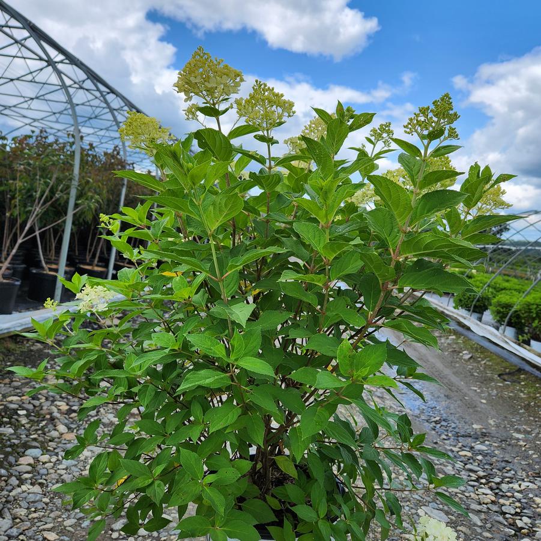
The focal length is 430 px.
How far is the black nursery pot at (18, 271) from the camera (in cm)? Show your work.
Edges: (19, 263), (20, 280)
Real span ≈ 25.9 cm
Span in the image = sqrt((20 - 19)^2 + (280 - 263)^2) = 17 px
Depth = focal length * real span / span in the image = 430 * 25.9 / 17 = 655.1 cm
